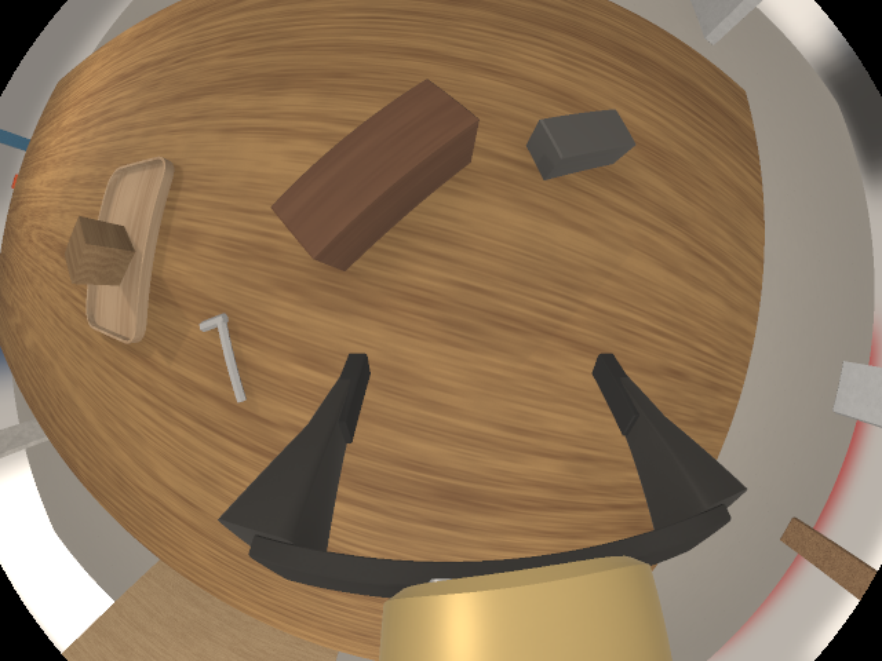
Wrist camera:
Q: Give the straight-line distance between the hex key at (228, 351) and the tool tip.
A: 6.4 cm
B: 10.3 cm
C: 26.8 cm
D: 16.6 cm
A: D
Q: how far the block at (578, 142) from gripper fingers
A: 22.7 cm
B: 39.9 cm
C: 12.9 cm
A: C
Q: I want to know how far the block at (108, 254) is from the camera.
A: 14.1 cm
B: 30.7 cm
A: A
Q: gripper pushed 4 cm where it points... still short of the tray at (134, 216)?
A: Yes
B: No
A: A
